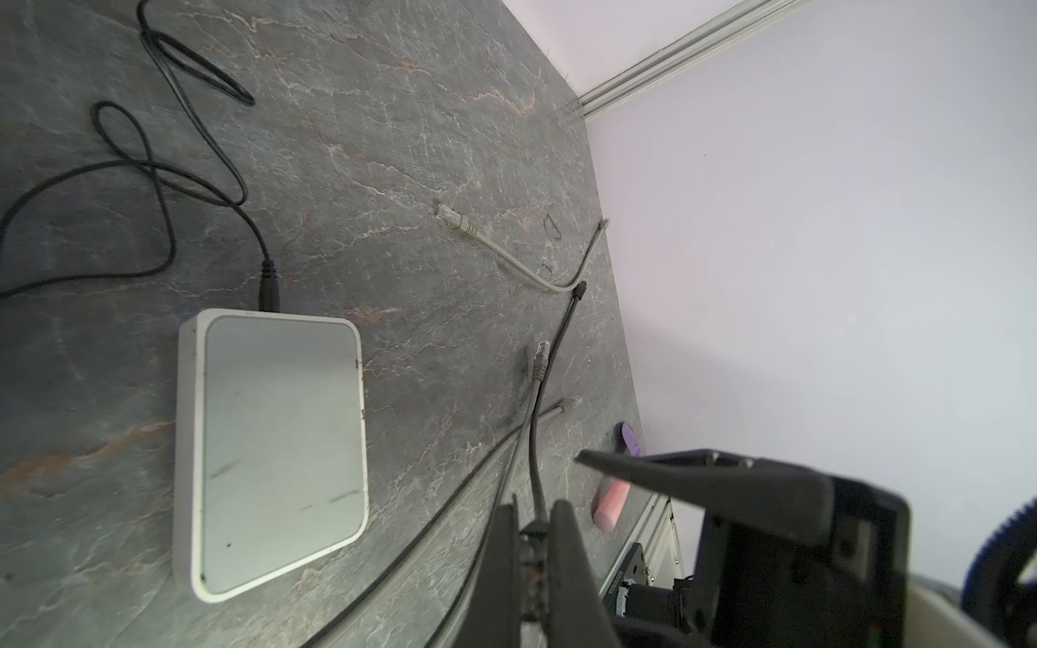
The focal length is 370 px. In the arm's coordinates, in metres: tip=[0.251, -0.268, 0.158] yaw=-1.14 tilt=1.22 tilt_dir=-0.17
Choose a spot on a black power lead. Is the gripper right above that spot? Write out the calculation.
Black power lead: at (153, 39)
Spot straight below the gripper: (281, 518)
Gap right in the picture ≈ -0.094 m
Gap up in the picture ≈ 0.185 m
Picture right, in the arm's axes = (cos(yaw), sin(yaw)) = (cos(-1.14), sin(-1.14)) = (0.418, -0.909)
Picture up, in the arm's axes = (-sin(yaw), cos(yaw)) = (0.909, 0.418)
Move = gap right × picture right + gap up × picture up = -0.094 × (0.418, -0.909) + 0.185 × (0.909, 0.418) = (0.129, 0.163) m
Target = tip + move = (0.251, -0.268) + (0.129, 0.163) = (0.380, -0.105) m
Distance to move = √(0.129² + 0.163²) = 0.208 m
Lined up (within 0.02 m)? 0.208 ≥ 0.02, so no
